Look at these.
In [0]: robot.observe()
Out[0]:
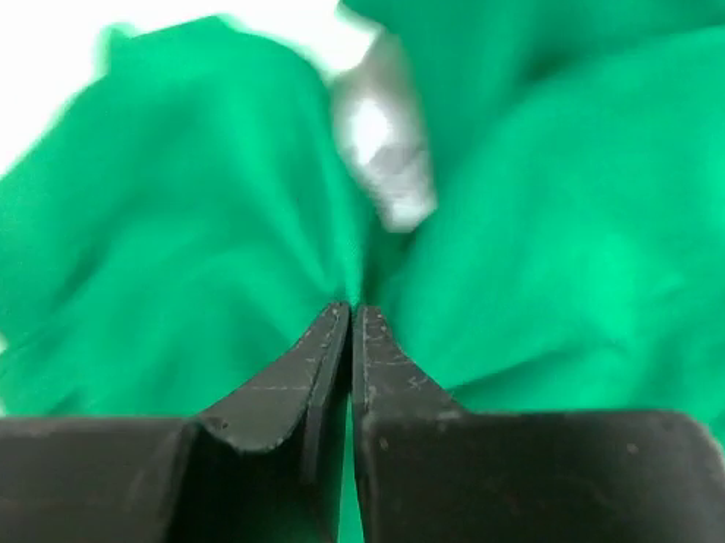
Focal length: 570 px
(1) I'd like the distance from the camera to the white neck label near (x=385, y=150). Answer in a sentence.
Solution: From where the picture was taken, the white neck label near (x=385, y=150) is about 20.7 centimeters away.
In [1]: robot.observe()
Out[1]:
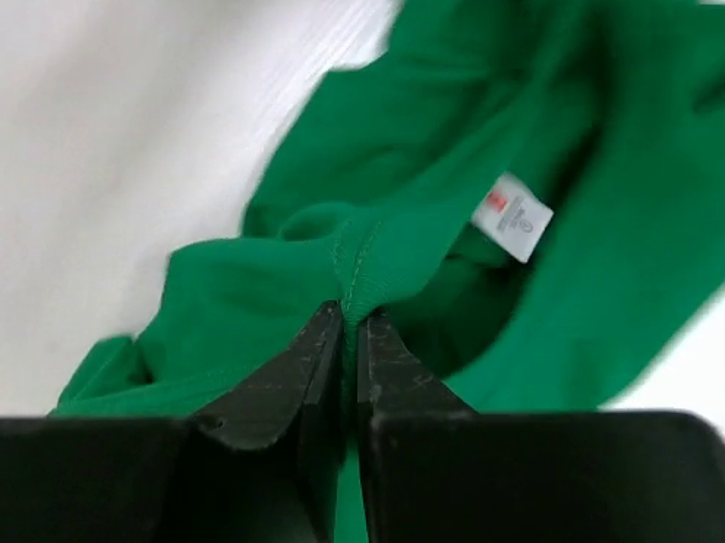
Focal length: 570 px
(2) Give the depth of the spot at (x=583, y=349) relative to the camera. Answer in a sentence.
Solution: The camera is separated from the spot at (x=583, y=349) by 26.5 centimeters.
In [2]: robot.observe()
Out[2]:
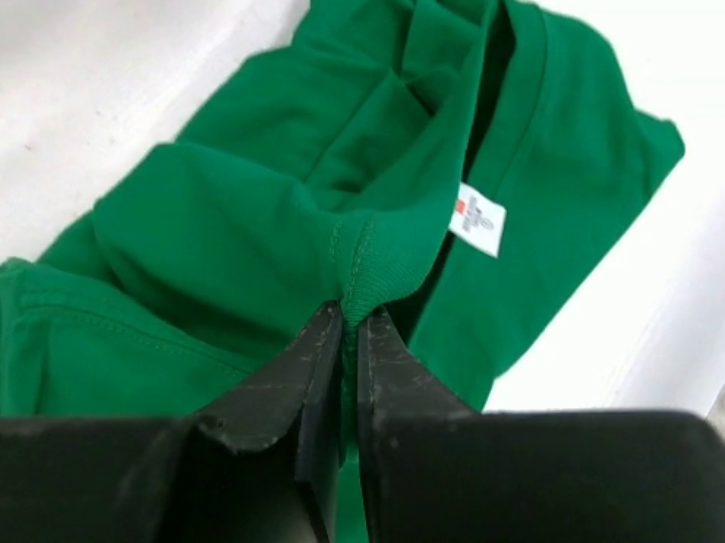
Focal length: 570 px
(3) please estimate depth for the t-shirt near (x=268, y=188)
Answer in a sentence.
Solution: From the lens, the t-shirt near (x=268, y=188) is about 23.2 centimeters away.
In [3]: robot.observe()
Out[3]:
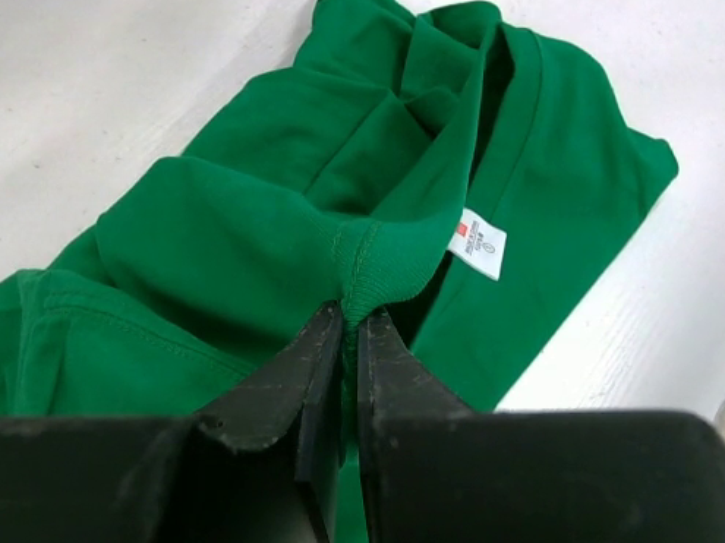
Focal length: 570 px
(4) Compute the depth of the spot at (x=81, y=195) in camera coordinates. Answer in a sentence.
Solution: Measured from the camera, the spot at (x=81, y=195) is 30.6 centimeters away.
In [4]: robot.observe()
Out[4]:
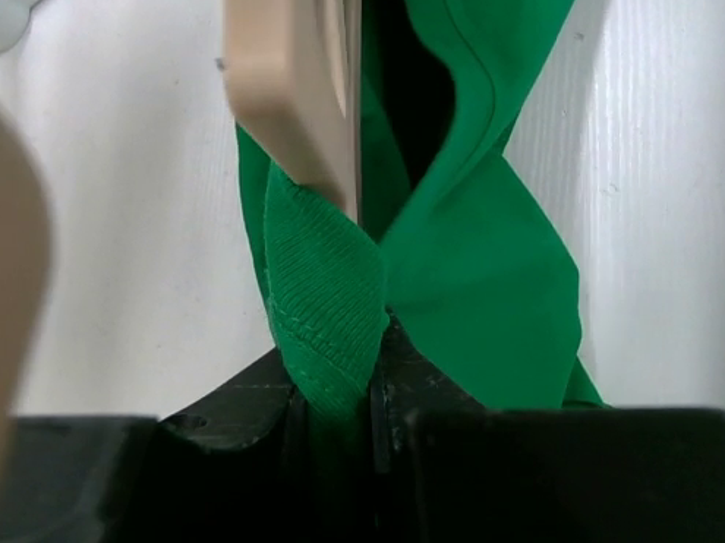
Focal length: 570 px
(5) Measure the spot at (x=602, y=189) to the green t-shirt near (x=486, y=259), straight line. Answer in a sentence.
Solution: The real-world distance between the spot at (x=602, y=189) and the green t-shirt near (x=486, y=259) is approximately 8.1 centimeters.
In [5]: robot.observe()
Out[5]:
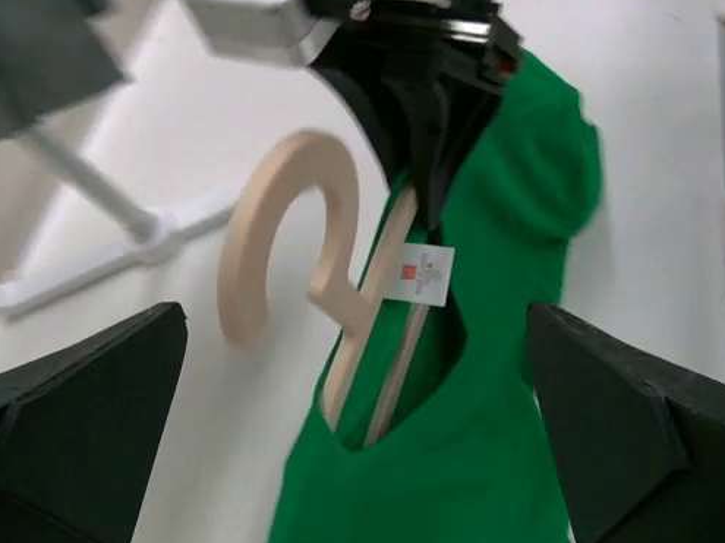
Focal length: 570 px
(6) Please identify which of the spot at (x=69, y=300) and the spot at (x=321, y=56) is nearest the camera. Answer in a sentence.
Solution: Depth-wise, of the spot at (x=69, y=300) and the spot at (x=321, y=56), the nearer is the spot at (x=321, y=56).
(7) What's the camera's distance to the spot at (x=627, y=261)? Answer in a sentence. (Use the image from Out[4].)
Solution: The image puts the spot at (x=627, y=261) at a depth of 28.9 centimeters.
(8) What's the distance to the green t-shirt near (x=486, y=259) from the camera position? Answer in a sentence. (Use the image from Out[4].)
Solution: Judging by eye, the green t-shirt near (x=486, y=259) is 26.8 centimeters from the camera.
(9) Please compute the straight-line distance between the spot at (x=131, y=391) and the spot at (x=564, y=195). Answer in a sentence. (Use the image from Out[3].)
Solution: A straight line from the spot at (x=131, y=391) to the spot at (x=564, y=195) would be 22.5 centimeters long.
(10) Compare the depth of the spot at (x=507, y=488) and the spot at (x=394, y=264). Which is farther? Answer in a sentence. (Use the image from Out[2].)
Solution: Measured from the camera, the farther of the spot at (x=507, y=488) and the spot at (x=394, y=264) is the spot at (x=394, y=264).
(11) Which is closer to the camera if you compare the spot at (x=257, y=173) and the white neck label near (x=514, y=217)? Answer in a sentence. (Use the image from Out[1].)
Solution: The nearer to the camera, of the spot at (x=257, y=173) and the white neck label near (x=514, y=217), is the white neck label near (x=514, y=217).
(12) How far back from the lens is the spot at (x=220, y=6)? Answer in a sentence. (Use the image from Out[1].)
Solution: In camera coordinates, the spot at (x=220, y=6) has a depth of 28.0 centimeters.
